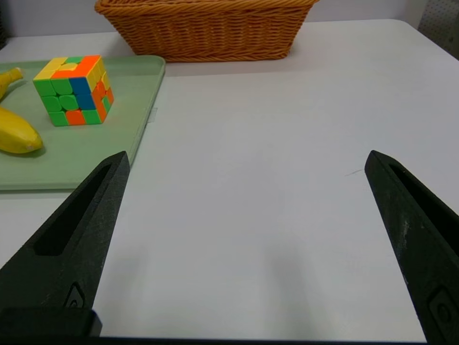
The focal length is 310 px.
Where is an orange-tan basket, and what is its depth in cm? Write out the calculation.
Position in the image: (184, 30)
Edge pixels: (117, 30), (298, 30)
Size in the image = 298 - 117 = 181 px
Physical size ≈ 24.4 cm
Distance = focal length * physical size / size in the image = 310 * 24.4 / 181 = 41.8 cm
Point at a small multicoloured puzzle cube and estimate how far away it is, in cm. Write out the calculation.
Position in the image: (71, 82)
Edge pixels: (38, 93), (110, 88)
Size in the image = sqrt((110 - 38)^2 + (93 - 88)^2) = 72 px
Physical size ≈ 7.5 cm
Distance = focal length * physical size / size in the image = 310 * 7.5 / 72 = 32.3 cm
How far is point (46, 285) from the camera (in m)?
0.064
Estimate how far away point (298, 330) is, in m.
0.172
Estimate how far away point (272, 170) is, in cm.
27.1
